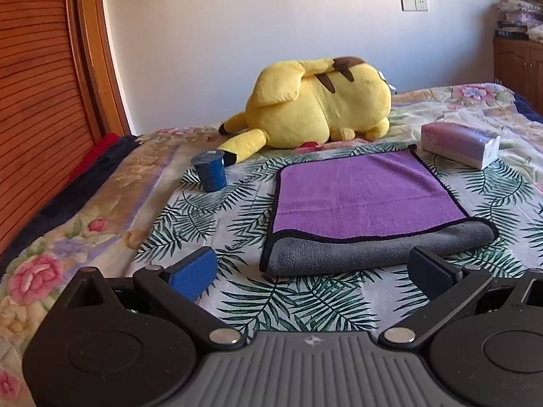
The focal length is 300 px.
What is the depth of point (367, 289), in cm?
30.1
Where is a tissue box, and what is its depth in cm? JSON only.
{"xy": [458, 143], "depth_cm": 52.1}
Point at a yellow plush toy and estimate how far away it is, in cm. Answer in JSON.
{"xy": [320, 108], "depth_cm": 72.1}
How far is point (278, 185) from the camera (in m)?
0.529
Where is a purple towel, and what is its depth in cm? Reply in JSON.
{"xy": [362, 193], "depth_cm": 47.2}
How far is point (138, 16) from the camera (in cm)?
137.6
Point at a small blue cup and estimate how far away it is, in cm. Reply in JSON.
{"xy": [210, 169], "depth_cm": 52.4}
